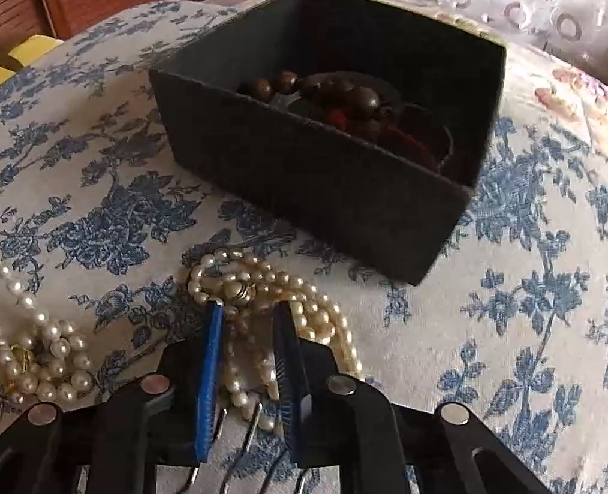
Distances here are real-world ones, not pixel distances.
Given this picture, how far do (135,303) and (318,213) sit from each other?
7.9 centimetres

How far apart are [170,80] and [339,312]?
0.349 feet

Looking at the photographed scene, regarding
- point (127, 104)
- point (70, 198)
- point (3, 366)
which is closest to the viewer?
point (3, 366)

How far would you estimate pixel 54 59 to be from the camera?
0.811 ft

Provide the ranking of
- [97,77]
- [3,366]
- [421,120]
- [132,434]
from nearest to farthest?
[132,434] → [3,366] → [421,120] → [97,77]

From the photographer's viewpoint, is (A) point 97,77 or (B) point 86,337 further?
(A) point 97,77

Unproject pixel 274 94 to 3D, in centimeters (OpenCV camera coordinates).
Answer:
(-1.4, -8.2, 18.8)

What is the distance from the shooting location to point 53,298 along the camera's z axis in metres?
0.129

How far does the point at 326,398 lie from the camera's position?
8.0cm

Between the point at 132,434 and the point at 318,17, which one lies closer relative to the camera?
the point at 132,434

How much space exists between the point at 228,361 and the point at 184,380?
0.137ft

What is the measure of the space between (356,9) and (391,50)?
0.103 feet

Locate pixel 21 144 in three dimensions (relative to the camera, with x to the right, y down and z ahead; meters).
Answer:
(-0.182, -0.065, 0.181)

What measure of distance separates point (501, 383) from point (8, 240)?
9.14 inches

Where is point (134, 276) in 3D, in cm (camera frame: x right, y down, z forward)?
(-6.8, 1.3, 13.8)

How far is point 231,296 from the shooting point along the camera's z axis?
13.2cm

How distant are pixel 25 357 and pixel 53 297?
3.0 centimetres

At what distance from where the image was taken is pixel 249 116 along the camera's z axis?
0.117 meters

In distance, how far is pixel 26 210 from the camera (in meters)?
0.153

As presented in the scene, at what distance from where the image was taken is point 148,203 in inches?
6.24

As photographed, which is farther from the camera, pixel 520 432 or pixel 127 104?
pixel 127 104

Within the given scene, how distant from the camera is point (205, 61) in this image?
14.8 cm

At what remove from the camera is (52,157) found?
0.175m
